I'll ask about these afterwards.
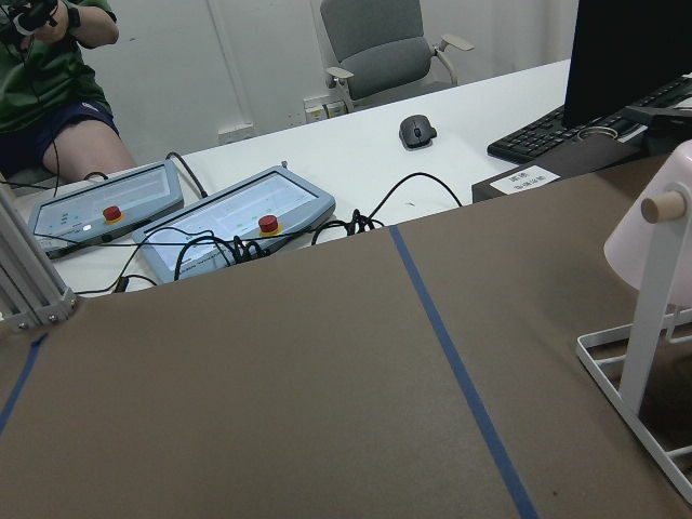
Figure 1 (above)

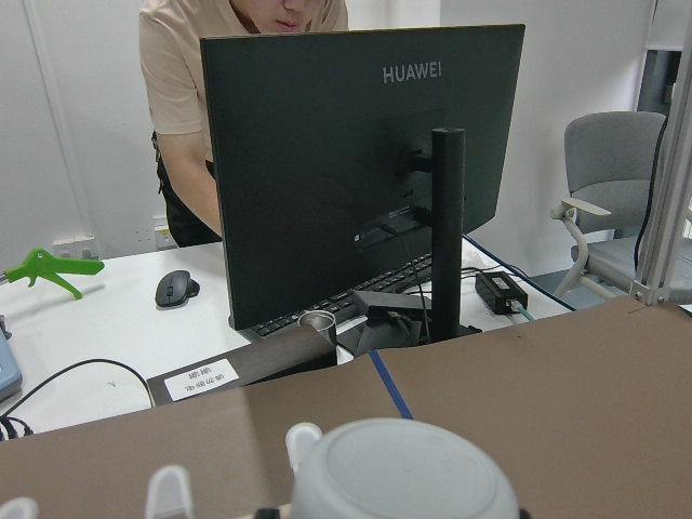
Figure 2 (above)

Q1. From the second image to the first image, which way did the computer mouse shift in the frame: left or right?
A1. right

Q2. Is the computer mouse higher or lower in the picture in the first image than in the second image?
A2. higher

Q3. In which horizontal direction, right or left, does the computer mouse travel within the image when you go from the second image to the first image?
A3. right

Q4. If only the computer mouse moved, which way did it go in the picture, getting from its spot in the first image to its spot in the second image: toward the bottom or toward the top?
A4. toward the bottom

